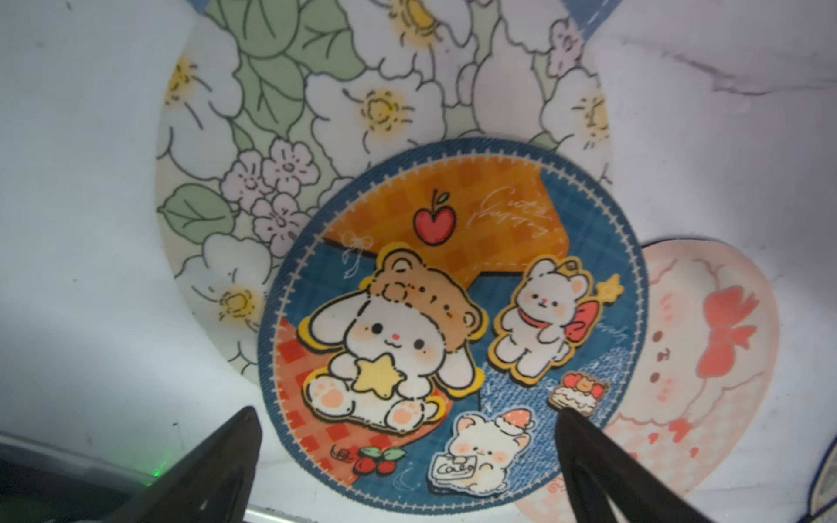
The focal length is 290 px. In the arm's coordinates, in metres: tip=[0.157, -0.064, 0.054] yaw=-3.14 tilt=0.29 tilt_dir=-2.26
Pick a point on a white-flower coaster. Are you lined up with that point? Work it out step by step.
White-flower coaster: pixel (316, 112)
Spot straight below the gripper: (399, 362)
Error right in the picture ≈ -0.027 m
Error up in the picture ≈ 0.092 m
Picture right, in the arm's axes = (cos(yaw), sin(yaw)) = (cos(-3.14), sin(-3.14)) = (-1.000, -0.002)
Picture up, in the arm's axes = (-sin(yaw), cos(yaw)) = (0.002, -1.000)
Move = error right · picture right + error up · picture up = -0.027 · (-1.000, -0.002) + 0.092 · (0.002, -1.000) = (0.027, -0.092) m
Goal = tip + move = (0.157, -0.064) + (0.027, -0.092) = (0.184, -0.156) m
Distance to move = √(0.027² + (-0.092)²) = 0.096 m
Lined up (within 0.02 m)? 0.096 ≥ 0.02, so no
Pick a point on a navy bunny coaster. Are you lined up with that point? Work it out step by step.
Navy bunny coaster: pixel (453, 326)
Spot straight below the gripper: (399, 362)
Error right in the picture ≈ 0.024 m
Error up in the picture ≈ 0.014 m
Picture right, in the arm's axes = (cos(yaw), sin(yaw)) = (cos(-3.14), sin(-3.14)) = (-1.000, -0.002)
Picture up, in the arm's axes = (-sin(yaw), cos(yaw)) = (0.002, -1.000)
Move = error right · picture right + error up · picture up = 0.024 · (-1.000, -0.002) + 0.014 · (0.002, -1.000) = (-0.024, -0.014) m
Goal = tip + move = (0.157, -0.064) + (-0.024, -0.014) = (0.133, -0.078) m
Distance to move = √((-0.024)² + (-0.014)²) = 0.028 m
Lined up (within 0.02 m)? 0.028 ≥ 0.02, so no
